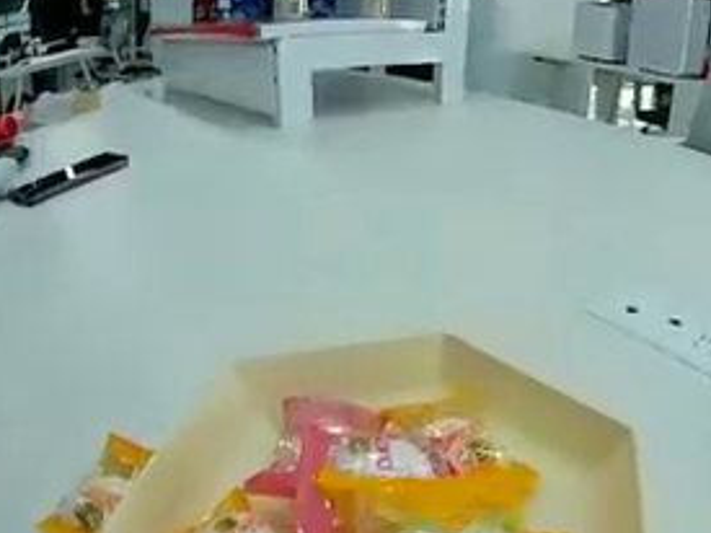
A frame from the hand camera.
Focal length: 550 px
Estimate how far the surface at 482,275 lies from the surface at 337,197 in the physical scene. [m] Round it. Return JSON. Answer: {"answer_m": 0.21}
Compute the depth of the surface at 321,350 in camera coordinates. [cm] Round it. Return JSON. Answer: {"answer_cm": 27}
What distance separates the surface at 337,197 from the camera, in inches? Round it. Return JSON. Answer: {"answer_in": 22}
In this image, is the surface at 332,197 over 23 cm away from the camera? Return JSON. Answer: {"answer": true}
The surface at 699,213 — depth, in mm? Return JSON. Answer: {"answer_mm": 523}
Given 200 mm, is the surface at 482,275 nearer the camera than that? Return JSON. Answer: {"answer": false}
